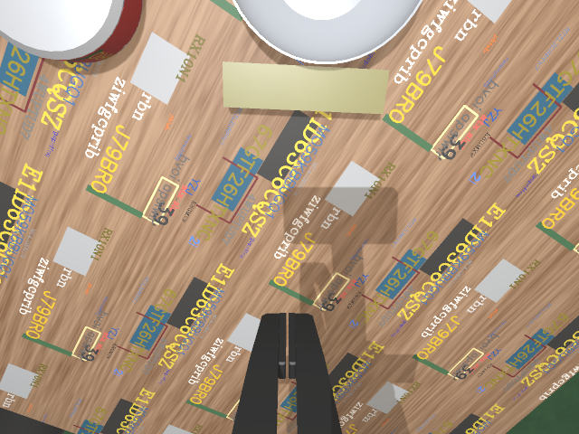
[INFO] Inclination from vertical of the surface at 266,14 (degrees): 49°
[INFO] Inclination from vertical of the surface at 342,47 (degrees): 43°
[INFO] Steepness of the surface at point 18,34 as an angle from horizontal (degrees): 1°
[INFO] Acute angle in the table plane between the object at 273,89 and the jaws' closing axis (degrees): 2°
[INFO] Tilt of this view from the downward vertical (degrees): 21°
